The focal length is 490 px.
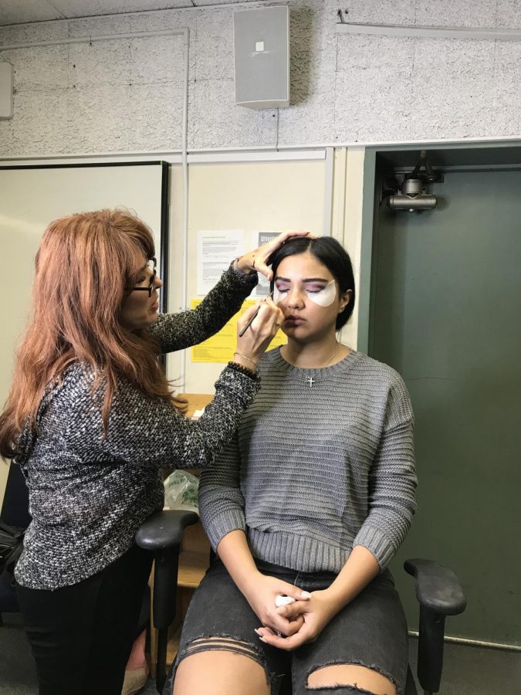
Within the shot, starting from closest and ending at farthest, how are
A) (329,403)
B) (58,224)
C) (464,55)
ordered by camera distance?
1. (58,224)
2. (329,403)
3. (464,55)

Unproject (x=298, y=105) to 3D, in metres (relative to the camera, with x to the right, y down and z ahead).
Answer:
(0.15, -0.94, 1.90)

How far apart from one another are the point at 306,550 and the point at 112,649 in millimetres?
474

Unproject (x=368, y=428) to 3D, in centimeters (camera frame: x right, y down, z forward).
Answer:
(25, 19, 115)

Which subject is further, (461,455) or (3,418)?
(461,455)

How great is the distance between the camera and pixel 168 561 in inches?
43.3

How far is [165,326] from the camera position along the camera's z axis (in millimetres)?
1401

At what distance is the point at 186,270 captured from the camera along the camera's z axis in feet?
6.74

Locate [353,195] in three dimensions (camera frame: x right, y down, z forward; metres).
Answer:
(0.36, -0.59, 1.90)

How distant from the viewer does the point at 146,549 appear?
1042 millimetres

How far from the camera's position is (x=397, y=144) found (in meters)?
1.84

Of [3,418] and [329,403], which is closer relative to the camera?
[3,418]

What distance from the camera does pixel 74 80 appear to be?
6.89ft

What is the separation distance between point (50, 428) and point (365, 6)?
73.1 inches

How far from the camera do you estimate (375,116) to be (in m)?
1.85

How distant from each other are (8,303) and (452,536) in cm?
221

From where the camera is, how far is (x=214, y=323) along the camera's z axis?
57.7 inches

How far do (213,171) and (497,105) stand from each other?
1.09 meters

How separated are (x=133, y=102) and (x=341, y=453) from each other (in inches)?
68.3

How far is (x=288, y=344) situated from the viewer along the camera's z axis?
52.2 inches

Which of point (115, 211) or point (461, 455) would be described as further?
point (461, 455)

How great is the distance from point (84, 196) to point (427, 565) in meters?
1.92

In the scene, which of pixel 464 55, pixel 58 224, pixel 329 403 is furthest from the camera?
pixel 464 55
